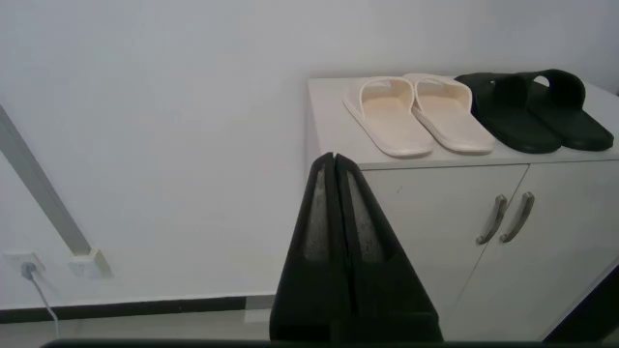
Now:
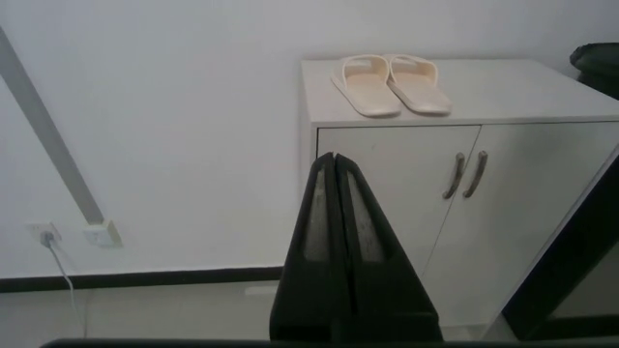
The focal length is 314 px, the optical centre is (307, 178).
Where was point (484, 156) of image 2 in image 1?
[529, 198]
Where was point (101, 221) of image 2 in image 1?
[87, 251]
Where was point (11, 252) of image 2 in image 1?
out of view
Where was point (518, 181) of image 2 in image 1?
[566, 223]
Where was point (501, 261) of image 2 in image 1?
[536, 305]
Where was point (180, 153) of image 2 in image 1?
[172, 179]
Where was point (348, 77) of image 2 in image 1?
[365, 103]
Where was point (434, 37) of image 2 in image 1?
[460, 49]
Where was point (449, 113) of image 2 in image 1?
[490, 151]
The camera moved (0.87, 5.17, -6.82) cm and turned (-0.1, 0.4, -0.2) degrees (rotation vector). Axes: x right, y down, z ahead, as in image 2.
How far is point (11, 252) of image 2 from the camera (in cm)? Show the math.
Same point in image 1: out of view, so can't triangulate
Estimated depth ~ 74.1 cm
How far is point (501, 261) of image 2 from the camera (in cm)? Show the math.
Same point in image 1: (536, 305)
Lens distortion: small
Corrected for the turn = (536, 305) rotated by (0.1, -0.4, 0.2) degrees = (532, 305)
Shift in y = 305 - 261 = 44 px
Pixels from centre = 305 - 178 = 127 px
Depth = (focal length * move down - pixels from centre * move ahead) / shift = (314 * 5.17 - 127 * (-6.82)) / 44 = (1623.38 - (-866.14)) / 44 = 2489.52 / 44 = 56.6 cm
